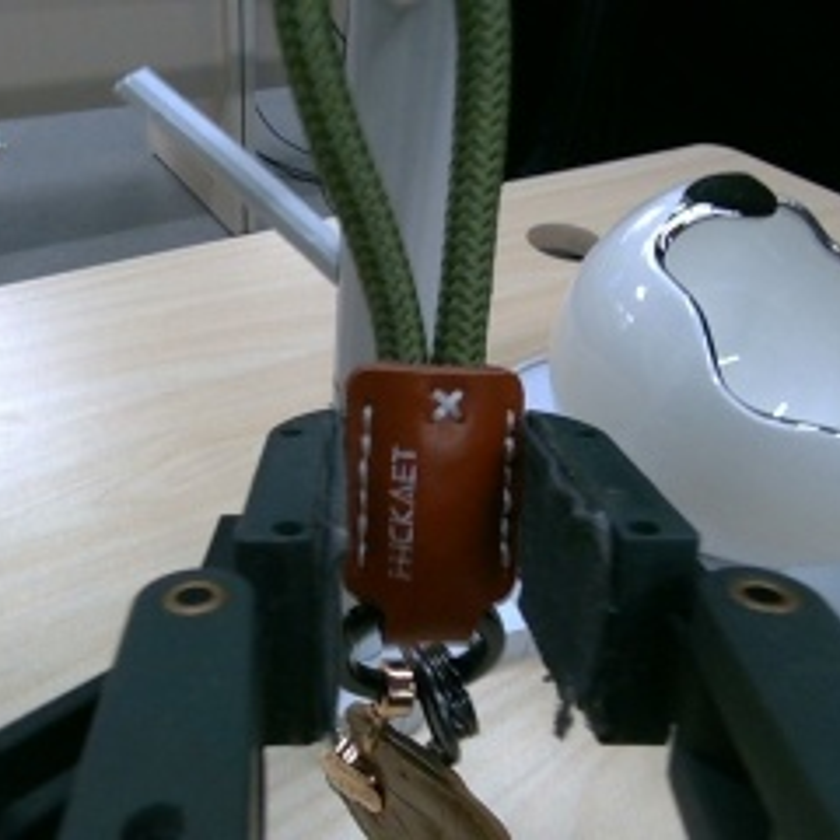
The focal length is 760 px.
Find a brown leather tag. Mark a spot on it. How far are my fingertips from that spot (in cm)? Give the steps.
Where the fingertips would meet: pixel (435, 470), depth ≈ 11.4 cm
Brown leather tag: pixel (435, 418), depth ≈ 8.8 cm
Ahead = object depth − fingertip depth = 8.8 − 11.4 = -2.6 cm
Right of the fingertips ≈ -0.2 cm
Down from the fingertips ≈ -0.8 cm
Straight-line distance = √(ahead² + right² + down²) = √((-2.6)² + (-0.2)² + (-0.8)²) = 2.7 cm
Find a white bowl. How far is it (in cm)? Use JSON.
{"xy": [754, 351], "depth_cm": 29.0}
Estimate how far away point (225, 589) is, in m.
0.068
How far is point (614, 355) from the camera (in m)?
0.224
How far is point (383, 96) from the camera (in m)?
0.096
